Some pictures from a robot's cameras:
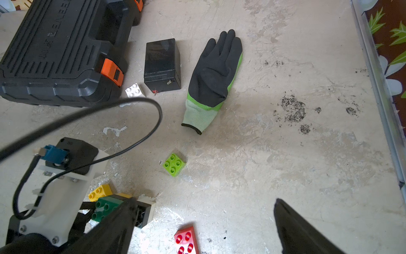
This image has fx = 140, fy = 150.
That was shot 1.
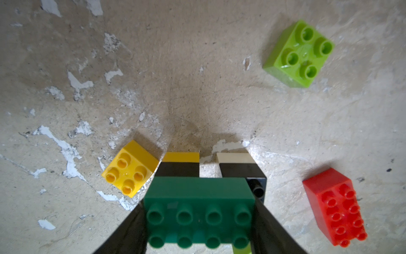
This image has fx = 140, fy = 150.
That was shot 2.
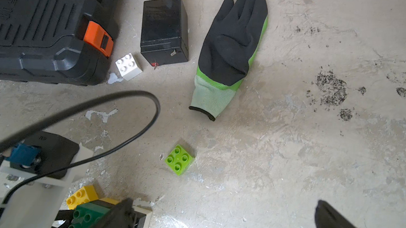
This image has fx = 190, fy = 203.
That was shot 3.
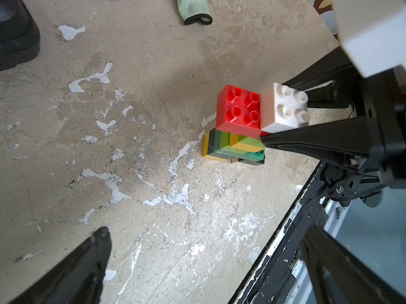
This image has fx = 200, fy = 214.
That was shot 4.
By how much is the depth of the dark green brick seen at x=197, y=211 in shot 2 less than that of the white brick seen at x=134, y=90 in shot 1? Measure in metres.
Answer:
0.256 m
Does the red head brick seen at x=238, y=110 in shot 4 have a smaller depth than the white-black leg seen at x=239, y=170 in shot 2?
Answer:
no
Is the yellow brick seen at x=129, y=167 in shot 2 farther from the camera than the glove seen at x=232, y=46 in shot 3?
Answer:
no
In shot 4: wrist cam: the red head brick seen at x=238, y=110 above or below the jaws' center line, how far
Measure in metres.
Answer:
0.026 m up
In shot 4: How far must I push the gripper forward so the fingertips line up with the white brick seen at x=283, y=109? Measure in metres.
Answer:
roughly 0.074 m
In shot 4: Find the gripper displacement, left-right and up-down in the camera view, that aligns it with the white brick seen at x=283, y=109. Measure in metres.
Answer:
0.053 m to the right / 0.031 m up
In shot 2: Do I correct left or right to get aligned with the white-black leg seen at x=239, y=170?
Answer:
right
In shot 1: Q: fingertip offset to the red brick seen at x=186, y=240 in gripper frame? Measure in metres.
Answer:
0.027 m to the left / 0.179 m down / 0.072 m forward
